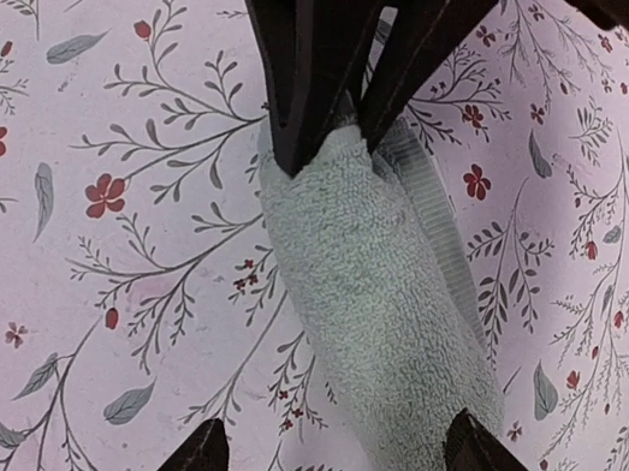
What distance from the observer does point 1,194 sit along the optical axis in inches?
5.42

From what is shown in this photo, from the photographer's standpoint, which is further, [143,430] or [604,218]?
[604,218]

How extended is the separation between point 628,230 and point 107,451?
1.042 feet

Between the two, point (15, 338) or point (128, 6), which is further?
point (128, 6)

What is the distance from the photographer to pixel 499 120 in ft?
0.65

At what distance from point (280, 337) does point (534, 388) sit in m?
0.14

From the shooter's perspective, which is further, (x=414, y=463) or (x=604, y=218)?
(x=604, y=218)

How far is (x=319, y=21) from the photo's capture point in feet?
0.27

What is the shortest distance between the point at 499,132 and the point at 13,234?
23.6 cm

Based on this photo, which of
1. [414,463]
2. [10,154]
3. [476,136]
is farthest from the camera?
[476,136]

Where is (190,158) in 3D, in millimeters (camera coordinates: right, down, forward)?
(-50, -31, 159)

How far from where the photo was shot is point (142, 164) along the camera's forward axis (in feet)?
0.51

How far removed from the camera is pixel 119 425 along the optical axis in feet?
0.46

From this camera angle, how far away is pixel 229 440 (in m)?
0.15

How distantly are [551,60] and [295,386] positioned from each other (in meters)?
0.24

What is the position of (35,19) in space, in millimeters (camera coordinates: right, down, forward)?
(-135, -102, 147)

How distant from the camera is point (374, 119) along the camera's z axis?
0.12 meters

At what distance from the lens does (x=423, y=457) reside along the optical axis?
0.11m

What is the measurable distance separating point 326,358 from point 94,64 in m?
0.15

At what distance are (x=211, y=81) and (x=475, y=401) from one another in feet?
0.52

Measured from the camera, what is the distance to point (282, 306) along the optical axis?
0.16 m

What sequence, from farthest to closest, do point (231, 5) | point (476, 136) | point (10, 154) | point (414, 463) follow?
point (476, 136), point (231, 5), point (10, 154), point (414, 463)

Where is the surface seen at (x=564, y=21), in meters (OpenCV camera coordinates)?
(0.178, -0.154, 0.227)
